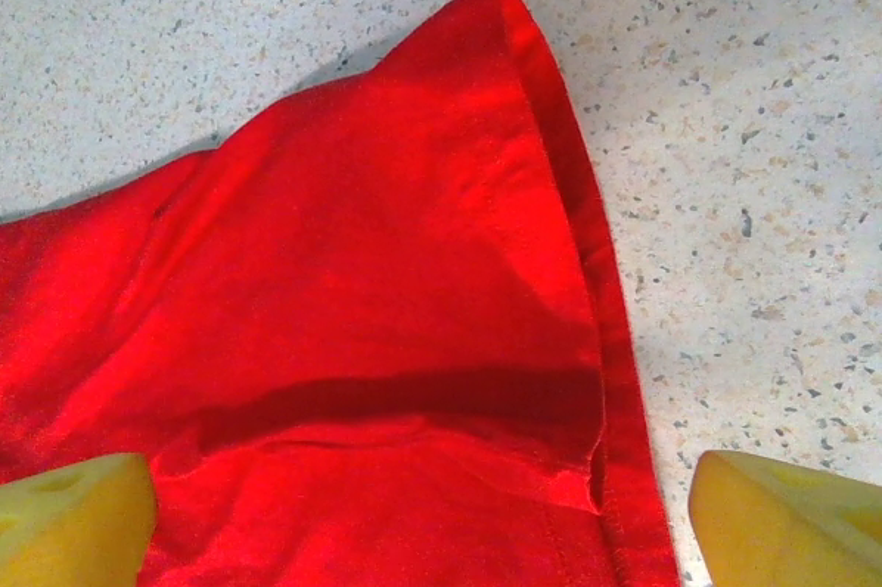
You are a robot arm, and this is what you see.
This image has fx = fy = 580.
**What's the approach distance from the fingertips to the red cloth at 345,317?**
116 millimetres.

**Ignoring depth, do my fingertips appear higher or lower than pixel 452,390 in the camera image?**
Lower.

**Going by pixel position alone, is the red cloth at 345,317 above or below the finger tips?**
Above.

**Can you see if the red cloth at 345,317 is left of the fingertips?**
Yep.

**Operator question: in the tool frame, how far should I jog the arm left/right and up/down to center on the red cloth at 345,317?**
Left: 27 millimetres, down: 39 millimetres.

